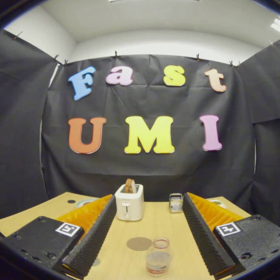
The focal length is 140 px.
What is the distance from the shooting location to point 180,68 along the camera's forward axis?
41.17 inches

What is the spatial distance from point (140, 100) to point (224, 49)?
142.2 centimetres

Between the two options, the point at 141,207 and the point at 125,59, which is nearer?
the point at 141,207

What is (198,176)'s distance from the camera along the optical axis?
89.4 cm

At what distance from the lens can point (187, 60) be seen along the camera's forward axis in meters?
1.065

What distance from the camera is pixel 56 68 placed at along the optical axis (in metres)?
1.092

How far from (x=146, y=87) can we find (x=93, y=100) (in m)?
0.439

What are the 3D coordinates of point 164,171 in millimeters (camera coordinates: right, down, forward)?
(164, 243, 906)

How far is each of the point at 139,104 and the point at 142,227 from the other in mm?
908

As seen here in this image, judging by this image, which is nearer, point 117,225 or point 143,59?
point 117,225

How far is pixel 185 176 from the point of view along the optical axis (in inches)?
35.25

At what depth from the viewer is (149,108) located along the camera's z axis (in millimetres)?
1000

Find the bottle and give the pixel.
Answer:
(158,260)

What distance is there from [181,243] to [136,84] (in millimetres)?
1177

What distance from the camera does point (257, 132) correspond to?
856mm

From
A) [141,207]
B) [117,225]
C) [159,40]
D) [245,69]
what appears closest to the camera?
[117,225]

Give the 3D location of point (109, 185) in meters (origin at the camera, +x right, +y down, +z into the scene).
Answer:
(-0.219, 0.367, 0.916)

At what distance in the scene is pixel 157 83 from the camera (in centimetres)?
103.2
